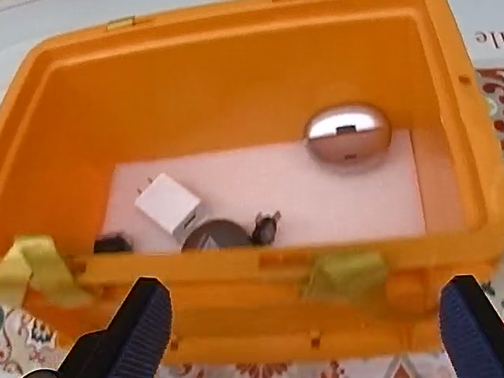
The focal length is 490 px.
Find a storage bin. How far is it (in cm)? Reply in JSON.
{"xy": [228, 75], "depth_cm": 33.7}
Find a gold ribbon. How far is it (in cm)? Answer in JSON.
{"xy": [33, 262], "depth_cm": 19.5}
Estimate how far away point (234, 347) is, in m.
0.298
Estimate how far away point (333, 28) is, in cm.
30.9
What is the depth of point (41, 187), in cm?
30.1
